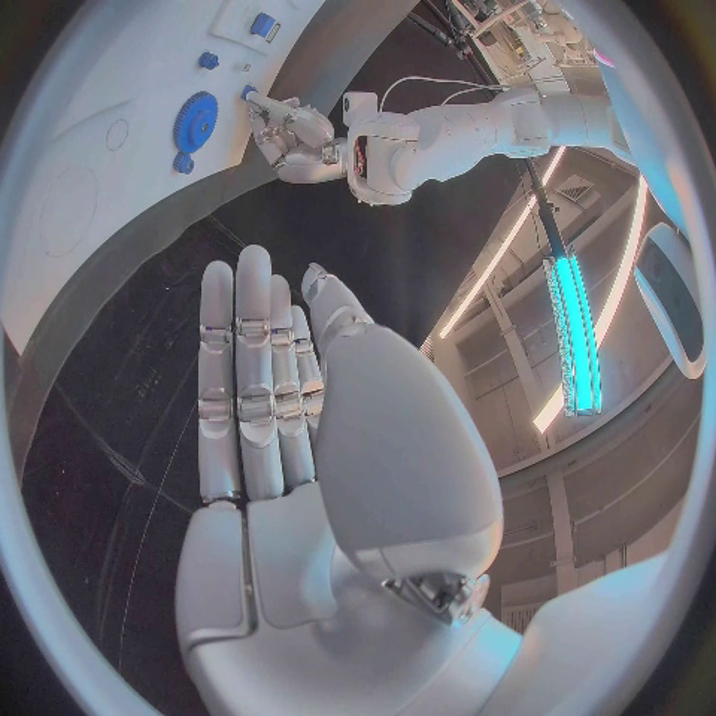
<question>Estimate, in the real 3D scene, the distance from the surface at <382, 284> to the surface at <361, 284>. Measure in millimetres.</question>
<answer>131</answer>
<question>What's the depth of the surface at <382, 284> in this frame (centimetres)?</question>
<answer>119.9</answer>
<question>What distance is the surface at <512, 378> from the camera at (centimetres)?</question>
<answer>214.3</answer>
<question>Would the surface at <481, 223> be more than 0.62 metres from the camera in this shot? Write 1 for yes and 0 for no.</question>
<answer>1</answer>
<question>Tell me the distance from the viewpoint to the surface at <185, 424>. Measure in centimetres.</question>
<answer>54.5</answer>
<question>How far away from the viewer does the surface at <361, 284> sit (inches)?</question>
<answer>46.4</answer>
